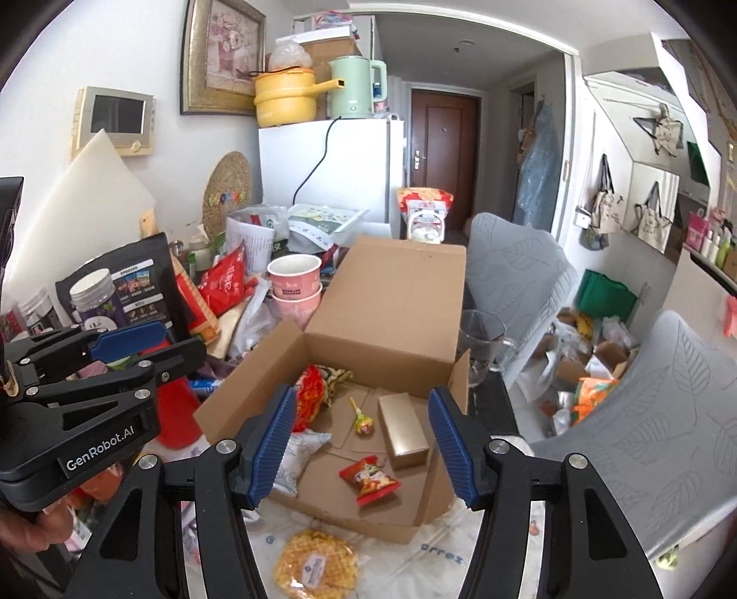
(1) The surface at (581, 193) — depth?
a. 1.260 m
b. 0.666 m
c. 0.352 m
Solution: a. 1.260 m
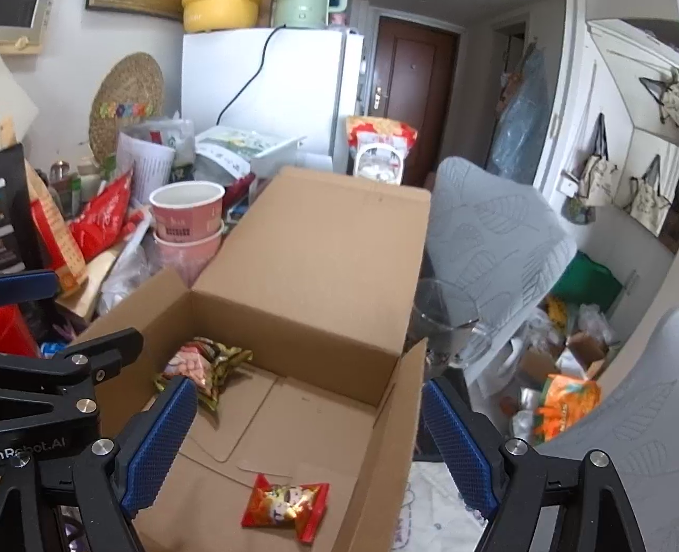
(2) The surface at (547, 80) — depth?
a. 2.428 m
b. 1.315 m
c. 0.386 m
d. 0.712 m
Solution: b. 1.315 m
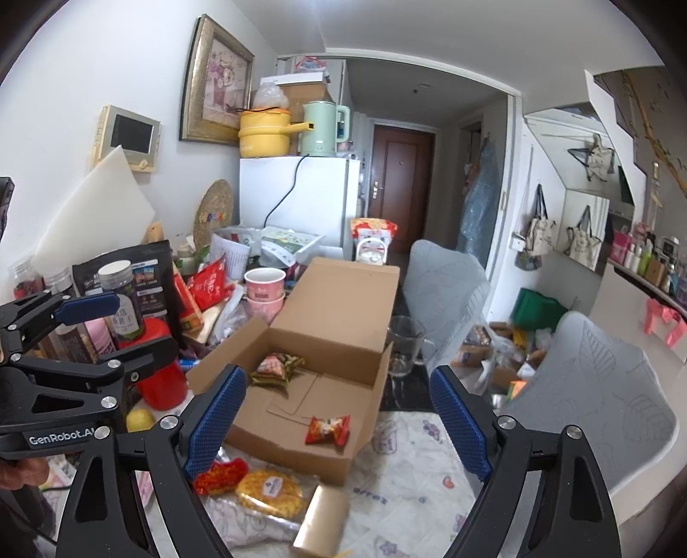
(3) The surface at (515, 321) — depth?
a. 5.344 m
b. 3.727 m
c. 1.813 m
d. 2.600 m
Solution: c. 1.813 m
